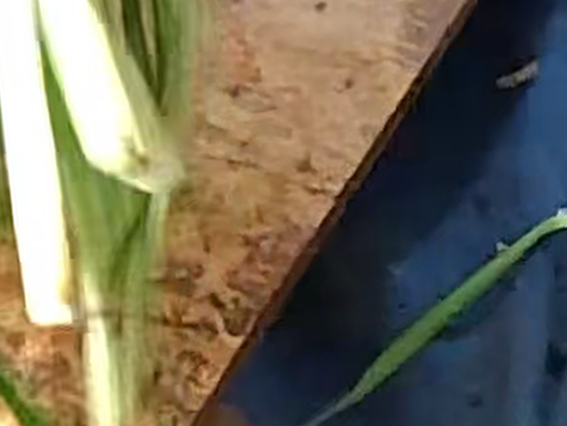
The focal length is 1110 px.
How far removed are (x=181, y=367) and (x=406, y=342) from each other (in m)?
0.078

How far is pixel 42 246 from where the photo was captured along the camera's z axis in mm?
156

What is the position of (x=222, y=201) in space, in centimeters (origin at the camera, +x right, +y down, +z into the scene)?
(-1.9, -0.3, 36.9)

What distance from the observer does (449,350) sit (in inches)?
14.63

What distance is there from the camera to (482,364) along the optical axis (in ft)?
1.208

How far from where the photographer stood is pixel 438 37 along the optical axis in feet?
1.295

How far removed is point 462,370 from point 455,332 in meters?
0.015

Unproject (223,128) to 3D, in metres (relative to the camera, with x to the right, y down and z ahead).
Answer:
(-0.019, -0.028, 0.383)

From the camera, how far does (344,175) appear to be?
1.204ft

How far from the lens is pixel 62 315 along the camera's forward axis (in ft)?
0.508

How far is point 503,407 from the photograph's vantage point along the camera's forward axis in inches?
14.09

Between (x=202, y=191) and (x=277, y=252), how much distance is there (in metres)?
0.034

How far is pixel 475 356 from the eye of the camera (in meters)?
0.370

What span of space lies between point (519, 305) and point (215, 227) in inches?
4.29

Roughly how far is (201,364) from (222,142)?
0.263ft

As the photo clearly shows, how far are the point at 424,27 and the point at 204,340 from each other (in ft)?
0.455

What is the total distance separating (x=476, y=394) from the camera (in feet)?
1.185

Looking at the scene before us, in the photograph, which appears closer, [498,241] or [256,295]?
[256,295]

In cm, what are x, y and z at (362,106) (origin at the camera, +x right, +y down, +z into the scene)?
(2.7, -3.6, 38.1)
